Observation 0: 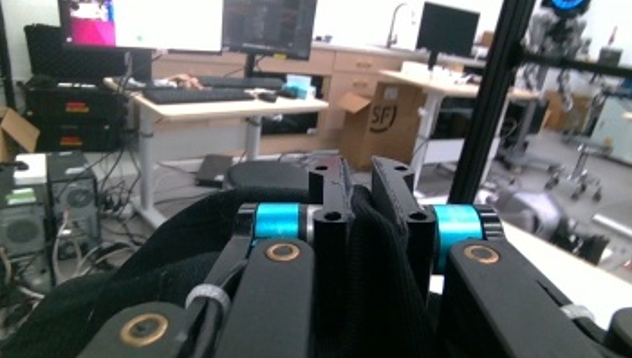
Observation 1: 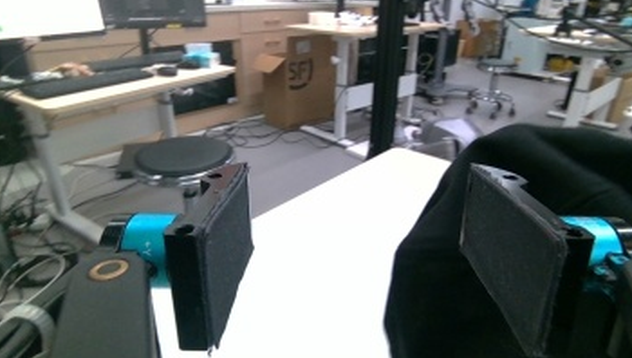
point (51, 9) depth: 5 ft
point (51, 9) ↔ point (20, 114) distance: 4 ft
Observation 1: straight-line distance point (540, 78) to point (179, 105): 14 ft
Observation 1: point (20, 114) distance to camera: 8 ft
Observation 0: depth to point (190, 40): 5 ft
